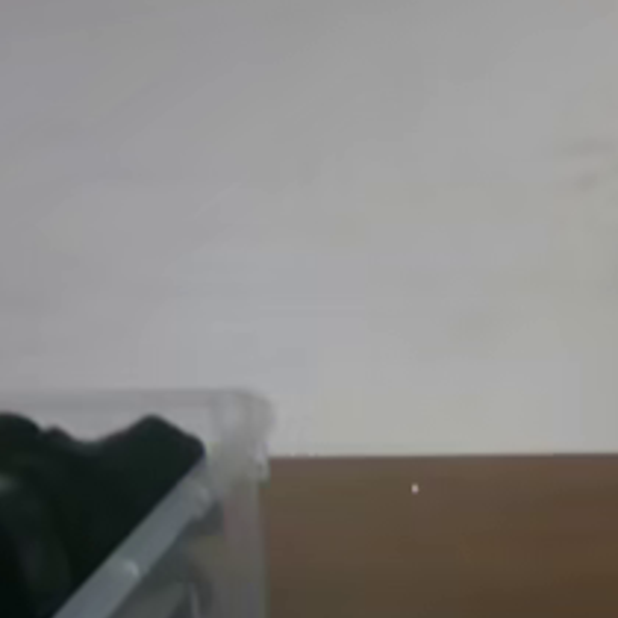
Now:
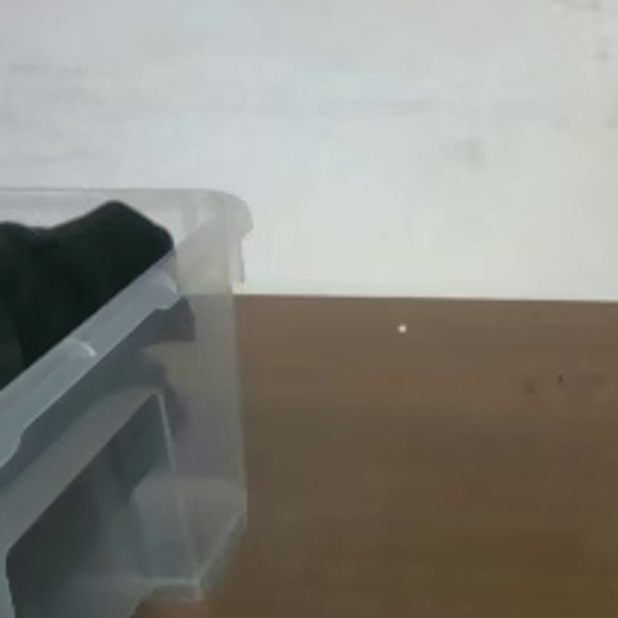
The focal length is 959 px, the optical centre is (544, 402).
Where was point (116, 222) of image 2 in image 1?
[152, 436]
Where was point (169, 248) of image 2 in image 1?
[200, 455]
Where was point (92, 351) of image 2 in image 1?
[135, 568]
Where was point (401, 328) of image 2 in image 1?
[416, 487]
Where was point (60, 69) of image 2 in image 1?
[94, 257]
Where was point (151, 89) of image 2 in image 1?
[178, 273]
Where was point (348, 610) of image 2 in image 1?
out of view
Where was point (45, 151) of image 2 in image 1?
[78, 331]
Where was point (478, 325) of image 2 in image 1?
[487, 482]
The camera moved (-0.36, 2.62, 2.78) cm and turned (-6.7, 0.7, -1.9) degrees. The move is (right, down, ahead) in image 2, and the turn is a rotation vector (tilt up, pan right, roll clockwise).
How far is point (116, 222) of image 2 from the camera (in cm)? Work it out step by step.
Same point in image 1: (152, 436)
Lens distortion: small
With the camera's turn undone = (152, 436) rotated by (6.7, -0.7, 1.9) degrees = (138, 310)
Disparity in y = 310 - 222 = 88 px
Pixels from centre = 310 - 402 = -92 px
Depth = (focal length * move down - pixels from centre * move ahead) / disparity = (959 * 2.62 - (-92) * 2.78) / 88 = (2512.58 - (-255.76)) / 88 = 2768.34 / 88 = 31.5 cm
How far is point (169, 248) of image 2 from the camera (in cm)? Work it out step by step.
Same point in image 1: (200, 455)
Lens distortion: small
With the camera's turn undone = (200, 455) rotated by (6.7, -0.7, 1.9) degrees = (187, 331)
Disparity in y = 331 - 248 = 83 px
Pixels from centre = 331 - 402 = -71 px
Depth = (focal length * move down - pixels from centre * move ahead) / disparity = (959 * 2.62 - (-71) * 2.78) / 83 = (2512.58 - (-197.38)) / 83 = 2709.96 / 83 = 32.7 cm
